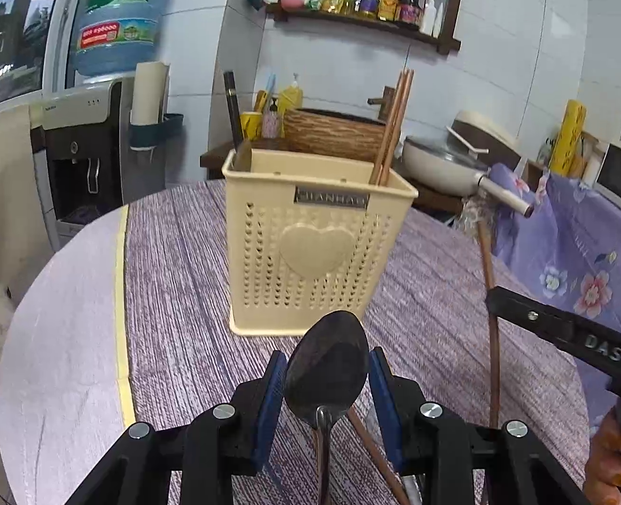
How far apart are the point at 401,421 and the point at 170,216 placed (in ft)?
1.509

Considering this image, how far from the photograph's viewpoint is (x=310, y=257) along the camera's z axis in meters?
0.223

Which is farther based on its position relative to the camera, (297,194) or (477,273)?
(477,273)

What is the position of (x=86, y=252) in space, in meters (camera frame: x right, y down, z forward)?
(-0.315, -0.010, 0.321)

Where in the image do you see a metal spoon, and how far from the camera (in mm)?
[326,376], 99 mm

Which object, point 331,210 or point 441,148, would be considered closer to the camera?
point 331,210

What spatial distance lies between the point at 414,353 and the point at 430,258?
0.218 metres

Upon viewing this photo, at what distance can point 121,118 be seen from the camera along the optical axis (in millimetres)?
568

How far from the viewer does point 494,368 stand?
0.148m

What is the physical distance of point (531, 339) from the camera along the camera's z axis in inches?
12.12

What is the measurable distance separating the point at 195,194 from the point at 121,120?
1.157 feet

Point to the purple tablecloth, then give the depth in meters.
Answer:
[184, 305], 0.282 meters

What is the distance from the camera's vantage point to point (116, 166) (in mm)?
620

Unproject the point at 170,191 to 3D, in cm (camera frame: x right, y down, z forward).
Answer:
(-27.7, -12.5, 52.2)

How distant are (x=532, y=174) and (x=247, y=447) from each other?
1475 mm

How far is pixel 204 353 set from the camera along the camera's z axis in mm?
235

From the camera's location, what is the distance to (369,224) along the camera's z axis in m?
0.214

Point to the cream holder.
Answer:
(317, 243)

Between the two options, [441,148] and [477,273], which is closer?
[477,273]

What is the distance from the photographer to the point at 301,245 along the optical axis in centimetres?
21.5
